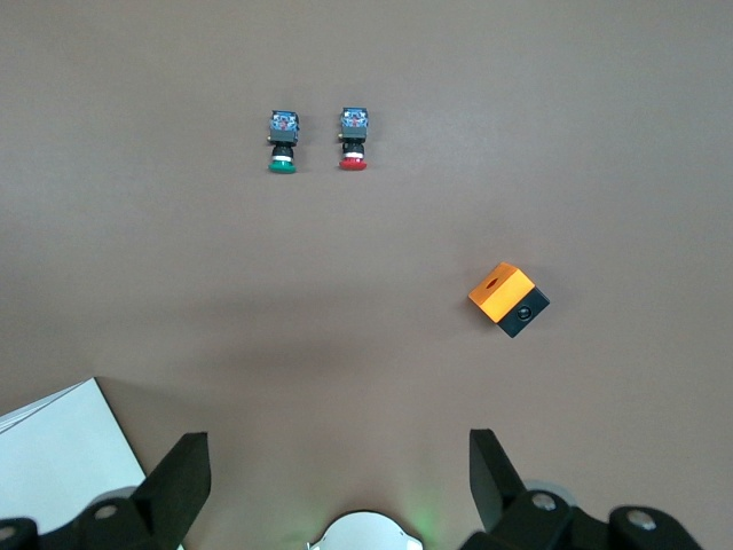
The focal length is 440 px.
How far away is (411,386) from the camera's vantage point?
27.16 inches

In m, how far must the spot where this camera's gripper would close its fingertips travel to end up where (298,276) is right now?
0.510

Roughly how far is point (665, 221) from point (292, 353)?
1.937ft

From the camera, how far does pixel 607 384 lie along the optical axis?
0.689 meters

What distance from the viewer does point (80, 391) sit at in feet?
2.103

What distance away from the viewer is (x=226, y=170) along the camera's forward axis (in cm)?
63.7

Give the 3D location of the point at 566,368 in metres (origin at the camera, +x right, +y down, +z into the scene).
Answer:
(0.306, 0.142, 0.685)

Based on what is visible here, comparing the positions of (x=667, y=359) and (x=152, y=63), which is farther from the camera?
(x=667, y=359)

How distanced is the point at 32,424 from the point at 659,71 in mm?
952

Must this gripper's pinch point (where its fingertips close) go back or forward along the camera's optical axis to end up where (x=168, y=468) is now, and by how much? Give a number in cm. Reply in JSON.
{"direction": "back", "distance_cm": 4.0}

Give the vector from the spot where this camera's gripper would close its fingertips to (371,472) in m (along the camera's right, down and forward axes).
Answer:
(0.015, 0.257, 0.550)

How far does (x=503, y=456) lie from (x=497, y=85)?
1.975 feet

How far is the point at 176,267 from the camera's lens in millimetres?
659

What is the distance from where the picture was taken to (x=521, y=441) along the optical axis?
27.77 inches

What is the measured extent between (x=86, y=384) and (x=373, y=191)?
517mm

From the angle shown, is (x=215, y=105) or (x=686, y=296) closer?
(x=215, y=105)

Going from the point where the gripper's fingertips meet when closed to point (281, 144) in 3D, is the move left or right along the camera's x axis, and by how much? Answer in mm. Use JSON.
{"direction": "left", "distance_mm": 111}

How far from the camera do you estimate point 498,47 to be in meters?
0.610

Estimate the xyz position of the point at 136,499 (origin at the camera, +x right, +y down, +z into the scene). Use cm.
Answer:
(-6.1, 5.8, 11.5)

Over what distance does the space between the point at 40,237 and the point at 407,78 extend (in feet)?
1.915

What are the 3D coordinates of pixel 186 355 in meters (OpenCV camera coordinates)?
(-0.282, 0.122, 0.680)

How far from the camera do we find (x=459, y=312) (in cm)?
67.0

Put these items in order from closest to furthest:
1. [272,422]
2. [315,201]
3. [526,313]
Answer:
[526,313] → [315,201] → [272,422]

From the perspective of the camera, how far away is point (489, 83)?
0.618 m

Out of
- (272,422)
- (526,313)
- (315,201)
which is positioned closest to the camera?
(526,313)

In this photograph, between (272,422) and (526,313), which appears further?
(272,422)

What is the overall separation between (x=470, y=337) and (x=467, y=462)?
210mm
